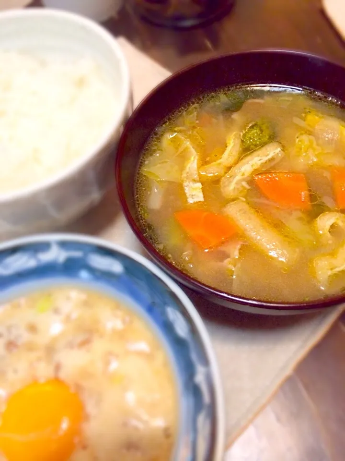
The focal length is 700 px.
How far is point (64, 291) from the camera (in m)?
0.301
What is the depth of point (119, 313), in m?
0.295
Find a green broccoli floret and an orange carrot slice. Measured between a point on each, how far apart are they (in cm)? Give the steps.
Green broccoli floret: pixel (257, 135), depth ≈ 34.7 cm
Orange carrot slice: pixel (205, 227), depth ≈ 31.9 cm
Difference across the image ≈ 5.3 cm
Depth difference = 34.7 - 31.9 = 2.8 cm
Straight-line distance = sqrt(difference across the image^2 + depth difference^2) = sqrt(5.3^2 + 2.8^2) = 6.0 cm
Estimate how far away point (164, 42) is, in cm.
44.4
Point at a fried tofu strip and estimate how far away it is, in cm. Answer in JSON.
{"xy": [261, 234], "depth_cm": 31.7}
